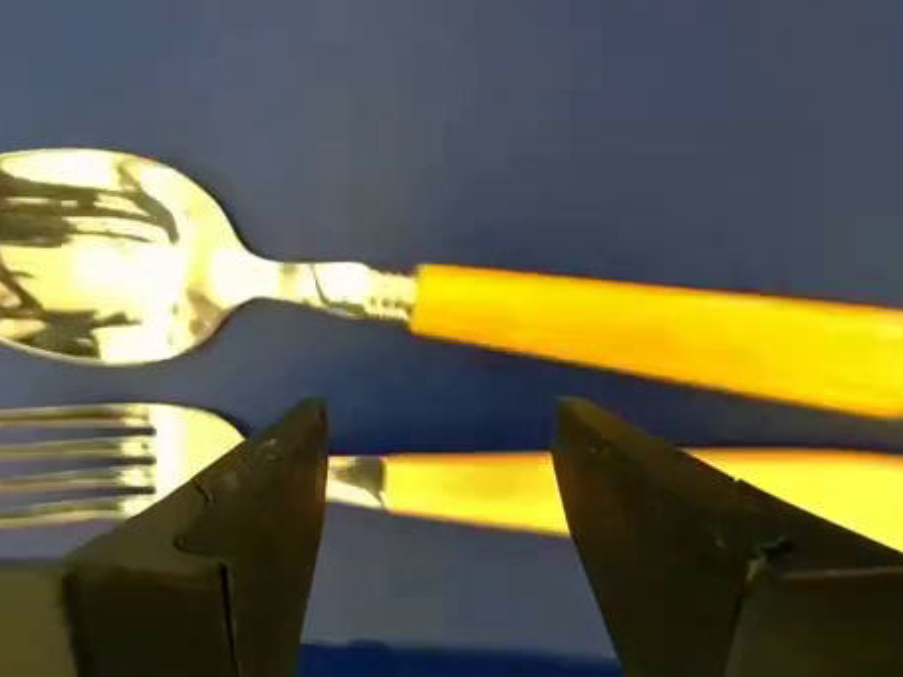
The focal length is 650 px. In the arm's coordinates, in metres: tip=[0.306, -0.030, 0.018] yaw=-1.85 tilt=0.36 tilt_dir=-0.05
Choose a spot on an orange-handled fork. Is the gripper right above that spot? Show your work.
Orange-handled fork: pixel (102, 455)
Spot straight below the gripper: (443, 418)
Offset right in the image: about -0.075 m
Offset up in the image: about -0.009 m
Image right, in the arm's axes = (cos(yaw), sin(yaw)) = (cos(-1.85), sin(-1.85)) = (-0.276, -0.961)
Image up, in the arm's axes = (-sin(yaw), cos(yaw)) = (0.961, -0.276)
Move = offset right * image right + offset up * image up = -0.075 * (-0.276, -0.961) + (-0.009) * (0.961, -0.276) = (0.012, 0.075) m
Target = tip + move = (0.306, -0.030) + (0.012, 0.075) = (0.318, 0.045) m
Length of the move = sqrt(0.012^2 + 0.075^2) = 0.076 m
Lined up (within 0.02 m)? 0.076 >= 0.02, so no
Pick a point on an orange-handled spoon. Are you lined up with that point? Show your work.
Orange-handled spoon: pixel (399, 288)
Spot straight below the gripper: (443, 418)
Offset right in the image: about -0.009 m
Offset up in the image: about 0.027 m
Image right, in the arm's axes = (cos(yaw), sin(yaw)) = (cos(-1.85), sin(-1.85)) = (-0.276, -0.961)
Image up, in the arm's axes = (-sin(yaw), cos(yaw)) = (0.961, -0.276)
Move = offset right * image right + offset up * image up = -0.009 * (-0.276, -0.961) + 0.027 * (0.961, -0.276) = (0.028, 0.001) m
Target = tip + move = (0.306, -0.030) + (0.028, 0.001) = (0.334, -0.029) m
Length of the move = sqrt(0.028^2 + 0.001^2) = 0.028 m
Lined up (within 0.02 m)? 0.028 >= 0.02, so no
